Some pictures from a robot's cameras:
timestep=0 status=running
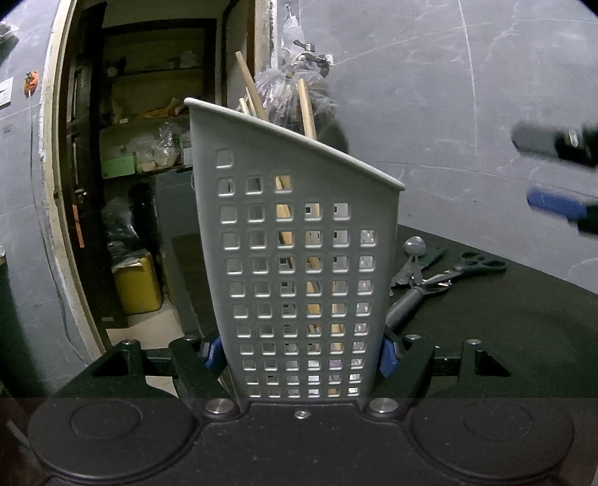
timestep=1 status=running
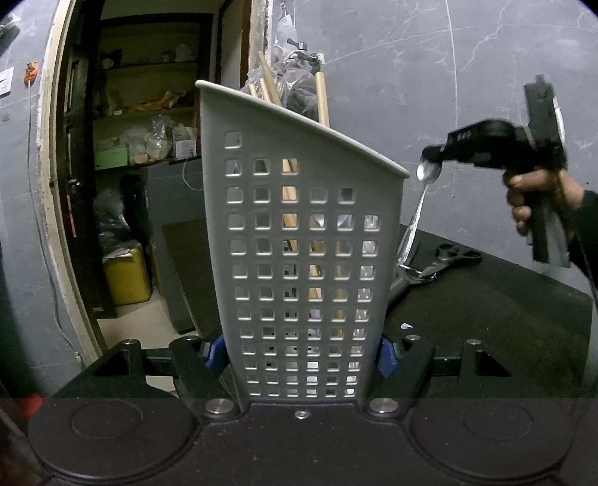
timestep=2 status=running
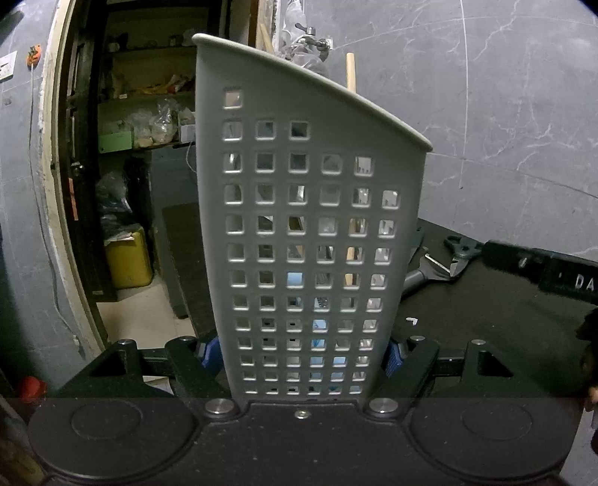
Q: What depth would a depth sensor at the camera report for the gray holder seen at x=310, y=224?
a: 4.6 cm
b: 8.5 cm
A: b
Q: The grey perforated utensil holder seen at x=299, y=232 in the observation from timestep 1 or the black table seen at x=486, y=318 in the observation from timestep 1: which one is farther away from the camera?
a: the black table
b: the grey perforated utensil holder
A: a
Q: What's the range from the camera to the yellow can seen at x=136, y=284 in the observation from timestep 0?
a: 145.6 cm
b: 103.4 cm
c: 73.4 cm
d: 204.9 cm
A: a
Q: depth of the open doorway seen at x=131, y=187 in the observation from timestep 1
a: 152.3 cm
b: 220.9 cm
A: a
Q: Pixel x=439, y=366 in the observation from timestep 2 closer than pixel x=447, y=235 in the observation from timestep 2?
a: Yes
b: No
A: a
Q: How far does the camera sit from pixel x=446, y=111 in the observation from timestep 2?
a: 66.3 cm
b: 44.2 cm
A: b
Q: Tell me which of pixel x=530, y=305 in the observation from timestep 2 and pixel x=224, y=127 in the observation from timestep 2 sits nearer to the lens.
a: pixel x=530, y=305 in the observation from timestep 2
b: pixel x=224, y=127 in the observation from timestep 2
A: b
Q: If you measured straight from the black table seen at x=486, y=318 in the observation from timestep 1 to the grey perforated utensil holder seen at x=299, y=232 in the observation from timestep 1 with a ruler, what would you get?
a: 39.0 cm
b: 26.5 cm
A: b
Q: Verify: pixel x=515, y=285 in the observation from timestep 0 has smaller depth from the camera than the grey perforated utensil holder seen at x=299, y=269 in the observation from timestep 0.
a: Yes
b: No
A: b
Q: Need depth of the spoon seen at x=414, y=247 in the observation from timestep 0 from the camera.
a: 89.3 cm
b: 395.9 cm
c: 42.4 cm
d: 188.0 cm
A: c
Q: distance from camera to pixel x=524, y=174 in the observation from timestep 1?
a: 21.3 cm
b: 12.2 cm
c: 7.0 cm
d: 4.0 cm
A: a
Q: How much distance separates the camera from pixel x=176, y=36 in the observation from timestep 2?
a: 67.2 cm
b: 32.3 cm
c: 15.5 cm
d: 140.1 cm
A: d
